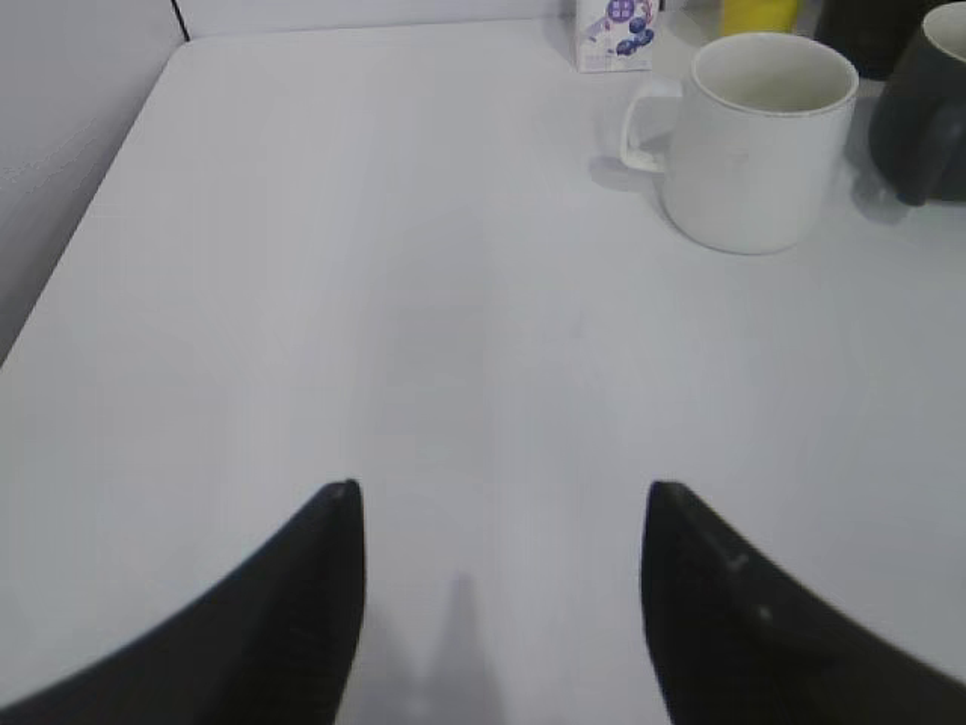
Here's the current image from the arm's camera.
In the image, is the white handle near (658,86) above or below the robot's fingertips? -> Above.
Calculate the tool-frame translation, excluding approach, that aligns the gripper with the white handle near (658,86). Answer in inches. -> Right by 3.5 inches and up by 2.2 inches.
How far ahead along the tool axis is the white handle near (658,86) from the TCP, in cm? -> 31.8 centimeters.
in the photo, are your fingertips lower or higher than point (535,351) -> Lower.
